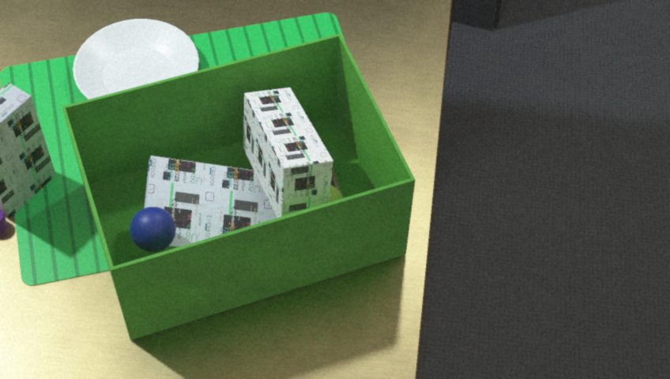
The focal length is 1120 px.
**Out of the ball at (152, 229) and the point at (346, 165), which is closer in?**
ball at (152, 229)

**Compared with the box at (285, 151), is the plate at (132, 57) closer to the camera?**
no

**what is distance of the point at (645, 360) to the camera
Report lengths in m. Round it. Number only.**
2.3

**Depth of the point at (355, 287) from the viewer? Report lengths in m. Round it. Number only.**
1.5

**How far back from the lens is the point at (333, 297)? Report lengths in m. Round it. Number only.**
1.5

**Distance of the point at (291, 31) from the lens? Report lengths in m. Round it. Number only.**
1.7

